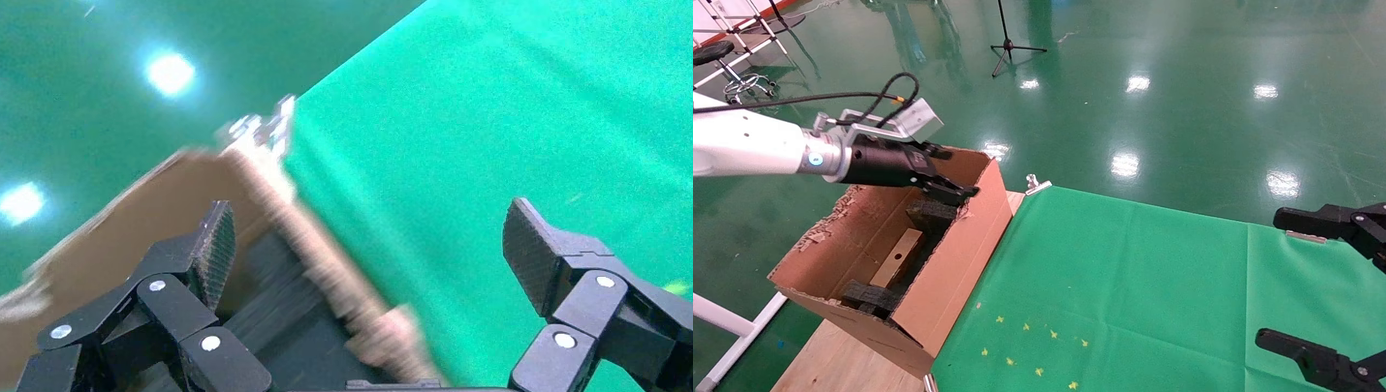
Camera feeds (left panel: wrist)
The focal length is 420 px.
distance from camera to the surface at (412,224), in mm? Leave out the unit. 415
Estimate how far from the lens the surface at (620,6) is. (in mm) Leave out the unit. 439
Need depth of the surface at (463,304) from the camera. (in mm) Leave out the unit. 392
Checking: how far is the surface at (468,168) from the surface at (684,249), in mm? Leave out the unit. 202
Estimate the camera's range to the surface at (468,168). (in mm) Leave out the unit. 421
